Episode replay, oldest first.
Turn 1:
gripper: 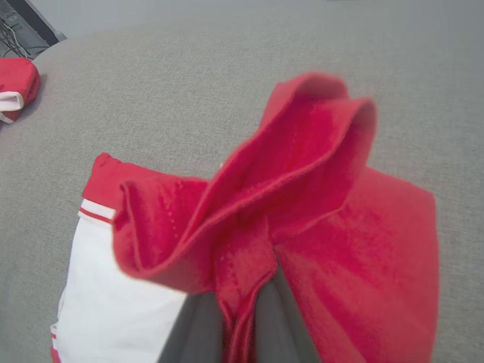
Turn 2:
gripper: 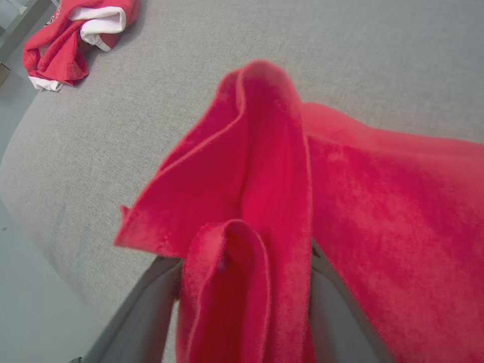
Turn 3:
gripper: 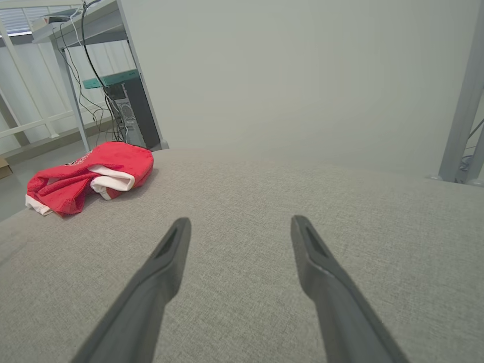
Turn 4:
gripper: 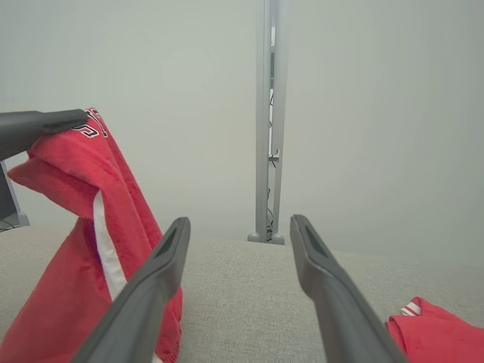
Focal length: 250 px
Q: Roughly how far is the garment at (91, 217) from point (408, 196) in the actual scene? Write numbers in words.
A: Seventy-three centimetres.
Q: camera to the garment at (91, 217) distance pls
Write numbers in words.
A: Seventeen centimetres.
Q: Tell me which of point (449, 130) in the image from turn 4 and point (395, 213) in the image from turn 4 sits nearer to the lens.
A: Point (449, 130) in the image from turn 4.
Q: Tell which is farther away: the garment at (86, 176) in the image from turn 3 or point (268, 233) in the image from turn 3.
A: The garment at (86, 176) in the image from turn 3.
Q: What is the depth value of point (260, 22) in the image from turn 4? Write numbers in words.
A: Sixty-two centimetres.
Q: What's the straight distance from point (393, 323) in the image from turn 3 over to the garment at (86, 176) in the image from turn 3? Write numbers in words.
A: Thirty-nine centimetres.
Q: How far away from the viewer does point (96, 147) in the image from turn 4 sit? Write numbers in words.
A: Seventeen centimetres.
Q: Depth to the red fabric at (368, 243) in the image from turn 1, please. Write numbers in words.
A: Fourteen centimetres.
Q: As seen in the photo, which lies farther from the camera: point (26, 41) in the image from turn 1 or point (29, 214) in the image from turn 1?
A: Point (26, 41) in the image from turn 1.
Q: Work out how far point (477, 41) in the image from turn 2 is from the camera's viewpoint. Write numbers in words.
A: Fourteen centimetres.
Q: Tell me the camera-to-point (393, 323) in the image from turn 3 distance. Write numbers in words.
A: Fifteen centimetres.
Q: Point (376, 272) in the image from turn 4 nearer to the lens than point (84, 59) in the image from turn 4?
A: Yes.
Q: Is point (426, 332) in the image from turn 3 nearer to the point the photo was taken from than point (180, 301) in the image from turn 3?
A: Yes.
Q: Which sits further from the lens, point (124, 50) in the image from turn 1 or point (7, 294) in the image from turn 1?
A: Point (124, 50) in the image from turn 1.
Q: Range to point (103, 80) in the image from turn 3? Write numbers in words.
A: One hundred twenty-two centimetres.
